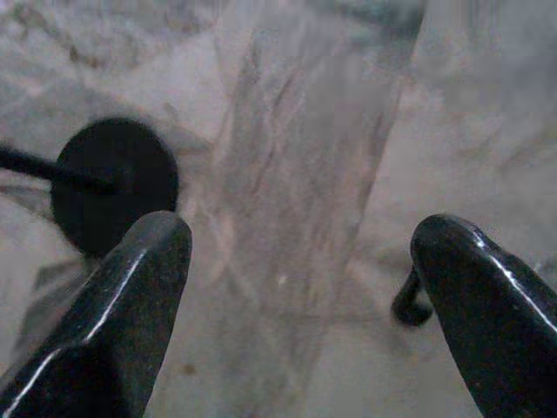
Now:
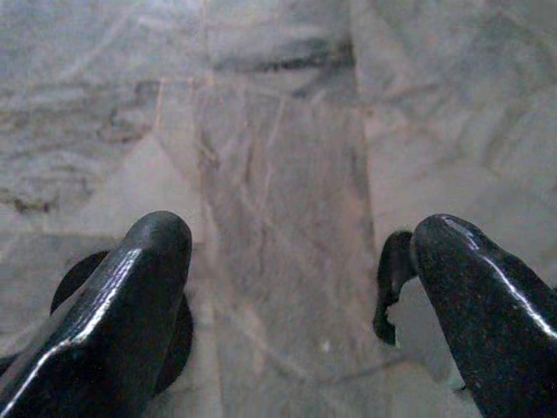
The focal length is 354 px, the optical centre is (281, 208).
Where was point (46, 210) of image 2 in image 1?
[94, 65]
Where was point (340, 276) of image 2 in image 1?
[323, 221]
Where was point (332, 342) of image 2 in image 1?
[289, 278]
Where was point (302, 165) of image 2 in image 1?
[331, 108]
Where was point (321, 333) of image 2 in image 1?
[283, 265]
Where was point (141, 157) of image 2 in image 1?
[193, 48]
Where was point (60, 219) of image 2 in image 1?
[102, 77]
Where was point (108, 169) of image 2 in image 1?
[160, 49]
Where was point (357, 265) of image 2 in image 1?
[342, 217]
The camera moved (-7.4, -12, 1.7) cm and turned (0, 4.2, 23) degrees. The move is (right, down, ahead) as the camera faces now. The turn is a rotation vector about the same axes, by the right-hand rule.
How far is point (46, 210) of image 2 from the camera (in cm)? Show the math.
In image 1: (94, 65)
Lens distortion: small
With the camera's turn undone = (94, 65) rotated by (0, -4.2, -23) degrees = (16, 152)
Parallax in y = 152 - 210 = -58 px
Pixels from centre = 152 - 208 = -56 px
Depth = (focal length · move down - pixels from centre · move ahead) / parallax = (354 · (-12) - (-56) · 1.7) / (-58) = (-4248 - (-95.2)) / (-58) = -4152.8 / (-58) = 71.6 cm
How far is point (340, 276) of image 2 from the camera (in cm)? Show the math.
In image 1: (323, 221)
Lens distortion: small
With the camera's turn undone = (323, 221) rotated by (0, -4.2, -23) degrees = (299, 209)
Parallax in y = 209 - 276 = -67 px
Pixels from centre = 209 - 208 = 1 px
Depth = (focal length · move down - pixels from centre · move ahead) / parallax = (354 · (-12) - 1 · 1.7) / (-67) = (-4248 - 1.7) / (-67) = -4249.7 / (-67) = 63.4 cm
